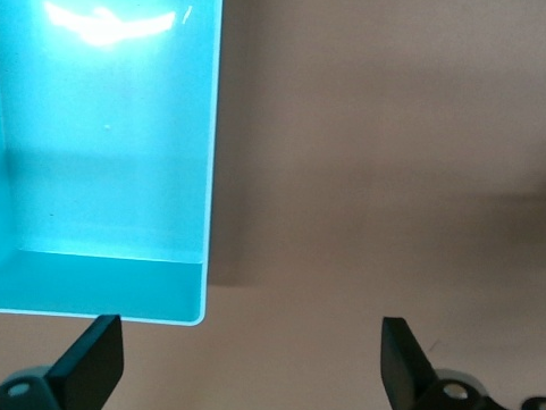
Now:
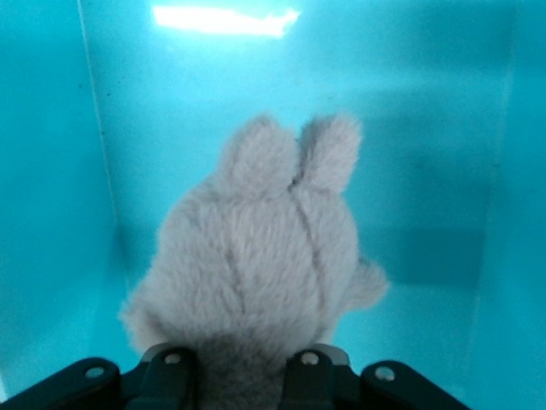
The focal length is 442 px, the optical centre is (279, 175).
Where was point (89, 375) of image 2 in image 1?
on the gripper
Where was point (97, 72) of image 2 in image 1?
[1, 57]
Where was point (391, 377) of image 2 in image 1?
on the gripper
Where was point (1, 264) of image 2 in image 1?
out of view
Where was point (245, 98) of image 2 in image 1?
[86, 81]
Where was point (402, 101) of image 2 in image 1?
[166, 91]
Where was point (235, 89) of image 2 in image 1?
[80, 75]
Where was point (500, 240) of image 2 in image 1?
hidden
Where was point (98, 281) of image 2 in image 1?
out of view
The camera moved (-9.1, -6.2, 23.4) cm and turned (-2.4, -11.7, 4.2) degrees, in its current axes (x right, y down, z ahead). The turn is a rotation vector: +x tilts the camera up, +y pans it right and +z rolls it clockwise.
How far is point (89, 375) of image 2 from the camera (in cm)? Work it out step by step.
Same point in image 1: it moves with the camera, so can't triangulate
Depth: about 11.1 cm
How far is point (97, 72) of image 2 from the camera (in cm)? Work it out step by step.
Same point in image 1: (1, 57)
Lens distortion: small
Corrected for the turn = (1, 57) rotated by (2.4, 11.7, -4.2) degrees = (104, 65)
Shift in x = 104 - 97 = 7 px, too small to triangulate
Depth: about 24.0 cm
